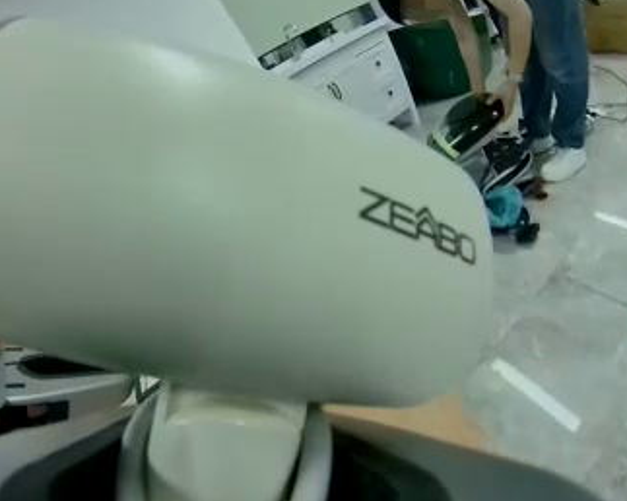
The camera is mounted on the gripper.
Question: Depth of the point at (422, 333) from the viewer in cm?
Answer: 7.9

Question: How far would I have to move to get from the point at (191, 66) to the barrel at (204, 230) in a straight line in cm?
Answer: 4.0

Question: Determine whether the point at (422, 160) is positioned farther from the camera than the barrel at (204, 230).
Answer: Yes

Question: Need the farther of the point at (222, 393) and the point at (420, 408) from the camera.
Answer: point at (420, 408)

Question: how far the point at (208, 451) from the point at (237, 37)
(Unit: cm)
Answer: 234.6

